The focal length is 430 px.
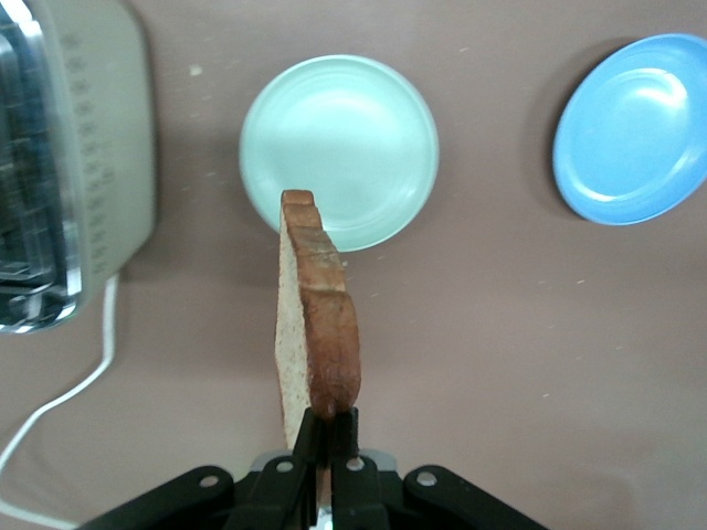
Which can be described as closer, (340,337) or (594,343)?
(340,337)

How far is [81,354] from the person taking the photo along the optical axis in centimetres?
53.3

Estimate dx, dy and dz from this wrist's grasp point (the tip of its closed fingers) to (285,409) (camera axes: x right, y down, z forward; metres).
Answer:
(-0.023, 0.003, 0.036)

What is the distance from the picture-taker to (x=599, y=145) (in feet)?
1.548

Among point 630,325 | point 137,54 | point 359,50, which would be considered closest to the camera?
point 137,54

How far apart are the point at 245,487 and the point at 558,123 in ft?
1.584

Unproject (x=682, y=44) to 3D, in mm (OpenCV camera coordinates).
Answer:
(325, -225, 426)

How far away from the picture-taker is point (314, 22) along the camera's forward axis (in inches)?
15.82

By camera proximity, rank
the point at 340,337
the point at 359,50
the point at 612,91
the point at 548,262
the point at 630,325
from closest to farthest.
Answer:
the point at 340,337 < the point at 359,50 < the point at 612,91 < the point at 548,262 < the point at 630,325

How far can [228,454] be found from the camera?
0.630 m

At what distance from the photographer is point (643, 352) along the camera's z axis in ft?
2.040

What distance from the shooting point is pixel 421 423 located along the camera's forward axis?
0.641m

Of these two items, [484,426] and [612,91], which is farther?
[484,426]

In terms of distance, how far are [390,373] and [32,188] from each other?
0.455 metres

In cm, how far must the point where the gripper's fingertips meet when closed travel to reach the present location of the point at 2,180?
26.2

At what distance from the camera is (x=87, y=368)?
542 mm

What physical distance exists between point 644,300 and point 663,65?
301mm

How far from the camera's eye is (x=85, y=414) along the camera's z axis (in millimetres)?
573

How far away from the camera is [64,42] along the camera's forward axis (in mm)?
260

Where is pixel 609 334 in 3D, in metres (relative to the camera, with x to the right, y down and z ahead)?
(0.356, 0.091, 0.600)

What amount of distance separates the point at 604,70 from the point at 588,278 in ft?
0.834

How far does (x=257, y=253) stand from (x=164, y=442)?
13.02 inches

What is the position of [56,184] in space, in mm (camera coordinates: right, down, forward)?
(-193, -55, 273)

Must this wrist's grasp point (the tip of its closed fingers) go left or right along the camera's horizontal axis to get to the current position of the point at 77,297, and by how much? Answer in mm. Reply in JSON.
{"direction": "left", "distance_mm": 195}

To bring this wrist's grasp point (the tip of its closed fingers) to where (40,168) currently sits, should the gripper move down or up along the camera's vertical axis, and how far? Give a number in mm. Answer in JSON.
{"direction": "up", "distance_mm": 126}

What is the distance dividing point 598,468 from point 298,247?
2.585ft

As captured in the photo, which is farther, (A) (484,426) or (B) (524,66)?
(A) (484,426)
